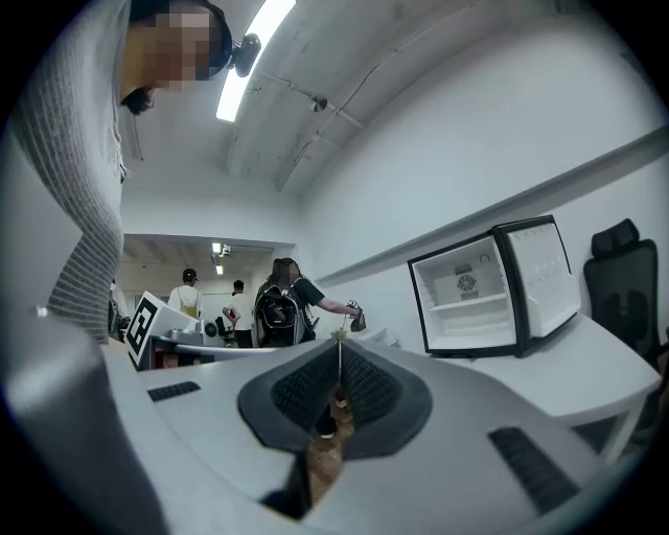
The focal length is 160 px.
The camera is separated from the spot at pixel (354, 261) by 183 cm.
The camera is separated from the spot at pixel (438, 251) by 63 cm.
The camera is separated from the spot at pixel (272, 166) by 240 cm.
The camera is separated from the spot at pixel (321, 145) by 198 cm.
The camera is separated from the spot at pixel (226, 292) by 426 cm.
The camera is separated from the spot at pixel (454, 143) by 93 cm.
